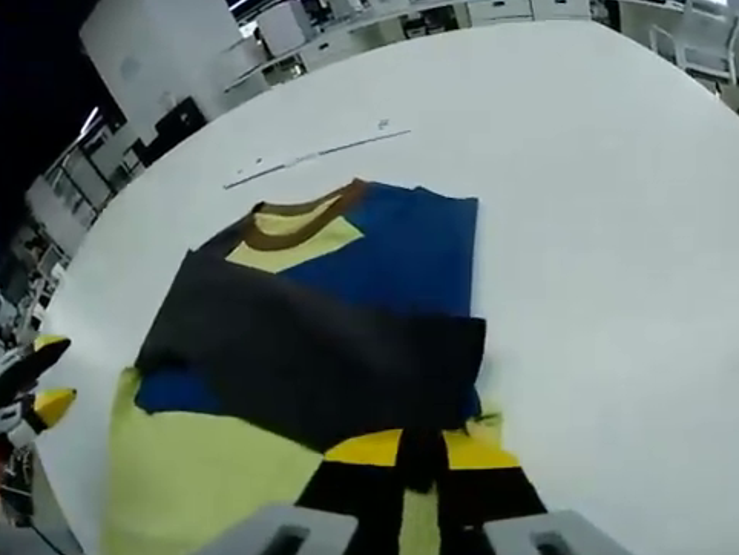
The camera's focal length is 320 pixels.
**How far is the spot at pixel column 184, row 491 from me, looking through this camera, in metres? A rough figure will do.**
approx. 0.17 m

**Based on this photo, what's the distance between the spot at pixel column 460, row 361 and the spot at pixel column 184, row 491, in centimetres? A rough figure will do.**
approx. 21 cm

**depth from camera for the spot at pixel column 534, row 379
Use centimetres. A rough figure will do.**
approx. 13 cm

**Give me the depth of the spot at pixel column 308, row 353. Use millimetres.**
approx. 183 mm

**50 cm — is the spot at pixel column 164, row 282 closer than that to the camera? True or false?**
true

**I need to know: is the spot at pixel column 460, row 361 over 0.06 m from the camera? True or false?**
true

